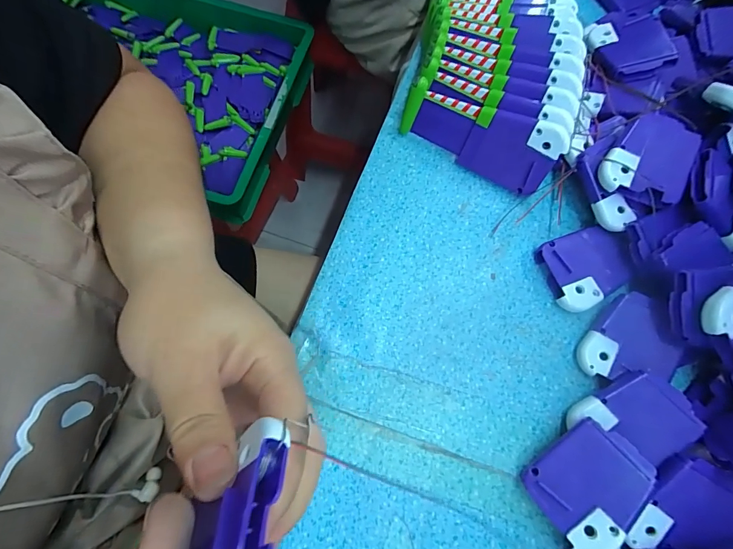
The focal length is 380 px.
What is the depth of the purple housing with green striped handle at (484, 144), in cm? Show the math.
Opposite edges: (403, 112), (554, 164)
Real span ~ 12.1 cm
Span in pixels = sqrt((554 - 403)**2 + (164 - 112)**2) = 160 px
Depth = focal length * real span / span in pixels = 380 * 12.1 / 160 = 28.7 cm
